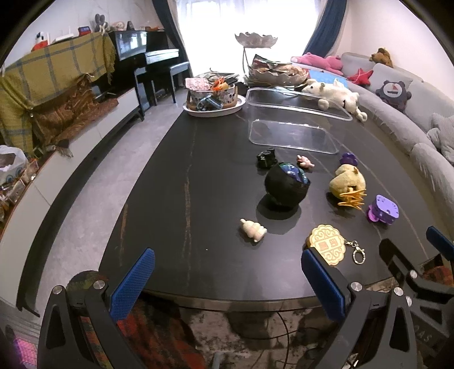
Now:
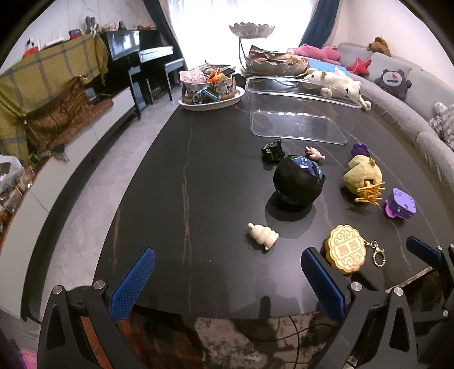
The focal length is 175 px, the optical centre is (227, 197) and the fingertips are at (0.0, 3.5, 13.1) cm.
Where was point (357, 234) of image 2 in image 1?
[337, 233]
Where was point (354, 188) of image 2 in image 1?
[338, 193]
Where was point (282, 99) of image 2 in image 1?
[279, 111]
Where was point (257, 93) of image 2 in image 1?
[256, 105]
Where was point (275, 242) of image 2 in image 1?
[263, 236]
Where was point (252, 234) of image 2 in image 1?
[243, 228]
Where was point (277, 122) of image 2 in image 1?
[274, 131]
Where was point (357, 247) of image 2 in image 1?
[337, 245]
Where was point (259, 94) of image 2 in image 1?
[258, 106]
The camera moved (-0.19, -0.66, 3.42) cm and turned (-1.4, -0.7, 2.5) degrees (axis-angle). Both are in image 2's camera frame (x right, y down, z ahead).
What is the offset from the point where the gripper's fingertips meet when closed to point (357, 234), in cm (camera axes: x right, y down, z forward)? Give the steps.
Match in image 1: (337, 233)
Lens distortion: too large to triangulate
Estimated depth ≈ 16.2 cm
Right of the camera ≈ 15.4 cm
Down from the camera ≈ 4.3 cm
Offset = (right, down, depth) - fingertips = (15.4, 4.3, 16.2) - (0.0, 3.5, 13.1) = (15.4, 0.8, 3.1) cm
Between the fingers? no
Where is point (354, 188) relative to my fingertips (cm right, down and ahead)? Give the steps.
Match in image 1: (338, 193)
Lens distortion: too large to triangulate
Estimated depth ≈ 19.9 cm
Right of the camera ≈ 17.9 cm
Down from the camera ≈ -1.3 cm
Offset = (right, down, depth) - fingertips = (17.9, -1.3, 19.9) - (0.0, 3.5, 13.1) = (17.9, -4.8, 6.8) cm
Between the fingers? no
